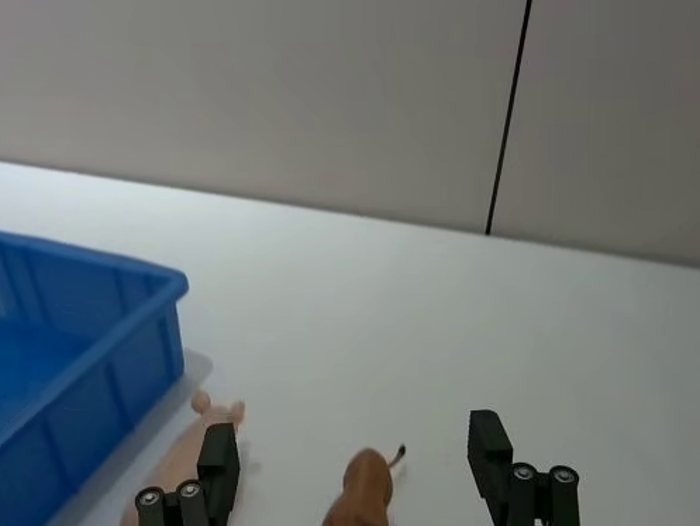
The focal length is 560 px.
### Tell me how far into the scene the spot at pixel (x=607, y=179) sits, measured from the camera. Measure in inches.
19.6 inches

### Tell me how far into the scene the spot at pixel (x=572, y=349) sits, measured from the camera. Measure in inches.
15.9 inches

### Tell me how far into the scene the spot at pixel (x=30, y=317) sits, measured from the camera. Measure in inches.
15.5 inches

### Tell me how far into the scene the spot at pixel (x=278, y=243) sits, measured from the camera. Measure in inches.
20.8 inches

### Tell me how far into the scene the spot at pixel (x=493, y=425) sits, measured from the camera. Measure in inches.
6.6 inches

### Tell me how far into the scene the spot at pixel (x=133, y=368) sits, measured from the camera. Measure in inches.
12.1 inches

